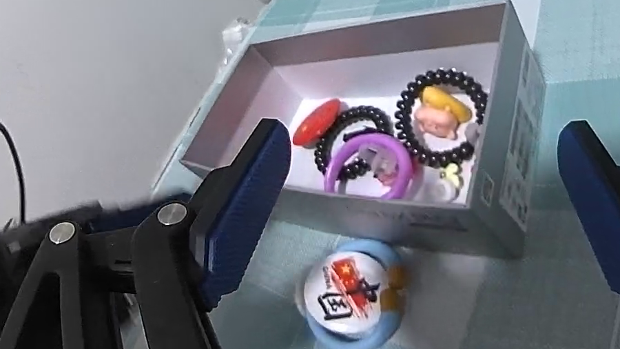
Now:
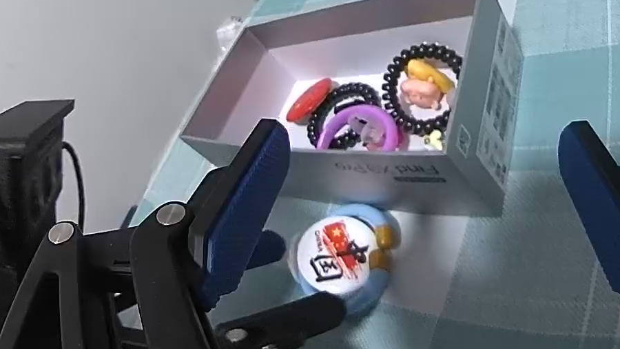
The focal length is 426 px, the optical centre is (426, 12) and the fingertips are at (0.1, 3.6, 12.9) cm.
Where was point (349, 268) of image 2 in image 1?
[360, 306]
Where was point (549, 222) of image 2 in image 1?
[570, 267]
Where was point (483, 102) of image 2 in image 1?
[507, 142]
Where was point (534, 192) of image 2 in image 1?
[556, 233]
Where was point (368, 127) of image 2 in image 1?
[379, 158]
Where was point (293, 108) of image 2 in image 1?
[300, 130]
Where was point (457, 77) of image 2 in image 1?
[477, 109]
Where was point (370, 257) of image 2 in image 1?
[381, 297]
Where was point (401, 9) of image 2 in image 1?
[418, 32]
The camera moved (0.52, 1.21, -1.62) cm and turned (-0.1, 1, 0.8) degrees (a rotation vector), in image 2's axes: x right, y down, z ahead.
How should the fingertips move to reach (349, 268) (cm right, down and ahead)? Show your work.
Same point in image 1: (360, 306)
Lens distortion: too large to triangulate
Depth by eye ≈ 17.1 cm
Right of the camera ≈ -3.6 cm
Down from the camera ≈ 12.0 cm
Offset = (right, down, depth) − fingertips = (-3.6, 12.0, 17.1) − (0.1, 3.6, 12.9) = (-3.7, 8.4, 4.2) cm
Between the fingers? no
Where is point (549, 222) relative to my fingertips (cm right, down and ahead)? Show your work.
Same point in image 1: (570, 267)
Lens distortion: too large to triangulate
Depth by eye ≈ 15.8 cm
Right of the camera ≈ 5.2 cm
Down from the camera ≈ 8.8 cm
Offset = (right, down, depth) − fingertips = (5.2, 8.8, 15.8) − (0.1, 3.6, 12.9) = (5.1, 5.2, 2.9) cm
Between the fingers? no
